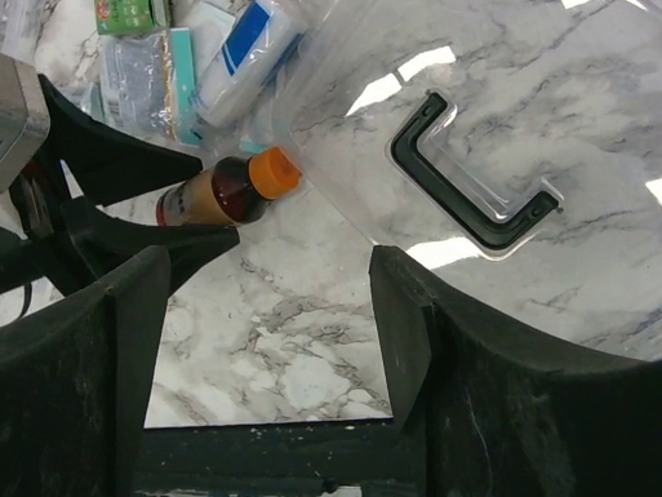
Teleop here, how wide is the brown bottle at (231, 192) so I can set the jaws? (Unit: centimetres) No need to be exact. 4cm.
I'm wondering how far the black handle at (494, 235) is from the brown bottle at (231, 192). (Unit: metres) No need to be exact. 0.15m.
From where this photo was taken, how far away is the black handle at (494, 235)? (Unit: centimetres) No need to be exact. 25cm.
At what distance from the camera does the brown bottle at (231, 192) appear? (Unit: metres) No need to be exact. 0.31m.
